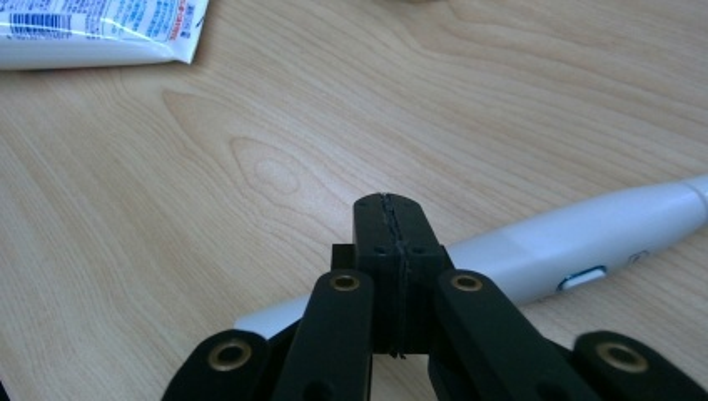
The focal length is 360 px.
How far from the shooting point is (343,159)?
0.157m

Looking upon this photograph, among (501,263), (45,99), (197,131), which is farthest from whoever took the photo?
(45,99)

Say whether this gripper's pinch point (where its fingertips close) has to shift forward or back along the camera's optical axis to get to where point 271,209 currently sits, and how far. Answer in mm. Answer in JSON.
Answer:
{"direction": "forward", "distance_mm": 40}

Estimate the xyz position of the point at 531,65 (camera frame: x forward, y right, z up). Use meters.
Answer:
(0.161, 0.080, 0.061)

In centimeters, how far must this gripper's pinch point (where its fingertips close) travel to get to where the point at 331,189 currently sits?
4.6

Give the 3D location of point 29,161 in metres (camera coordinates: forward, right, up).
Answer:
(0.188, -0.169, 0.021)

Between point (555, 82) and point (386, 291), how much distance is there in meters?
0.132

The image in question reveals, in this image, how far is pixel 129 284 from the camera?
0.490 feet

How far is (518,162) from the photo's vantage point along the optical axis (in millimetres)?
143

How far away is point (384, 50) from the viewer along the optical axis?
17.9cm

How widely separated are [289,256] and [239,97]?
90mm

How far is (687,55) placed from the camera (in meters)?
0.150

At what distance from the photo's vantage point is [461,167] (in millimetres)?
146

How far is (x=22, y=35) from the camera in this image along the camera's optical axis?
0.193 m

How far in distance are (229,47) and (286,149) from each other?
0.262ft

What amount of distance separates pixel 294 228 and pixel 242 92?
0.082 meters

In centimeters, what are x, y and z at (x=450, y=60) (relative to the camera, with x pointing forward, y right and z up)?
(17.0, 4.6, 6.6)

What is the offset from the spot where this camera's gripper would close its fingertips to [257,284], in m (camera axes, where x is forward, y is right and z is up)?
(0.028, -0.046, -0.024)

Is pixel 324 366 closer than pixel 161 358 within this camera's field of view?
Yes

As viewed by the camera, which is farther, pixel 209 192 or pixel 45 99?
pixel 45 99

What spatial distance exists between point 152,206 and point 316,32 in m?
0.120

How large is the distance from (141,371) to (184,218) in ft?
0.202

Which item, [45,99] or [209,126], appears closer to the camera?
[209,126]

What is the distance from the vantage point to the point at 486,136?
0.150 metres

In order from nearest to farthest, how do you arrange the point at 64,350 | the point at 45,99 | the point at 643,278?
the point at 643,278 → the point at 64,350 → the point at 45,99

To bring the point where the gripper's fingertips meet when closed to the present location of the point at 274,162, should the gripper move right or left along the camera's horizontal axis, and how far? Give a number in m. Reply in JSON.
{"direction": "left", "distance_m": 0.044}

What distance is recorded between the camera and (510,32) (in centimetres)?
17.1
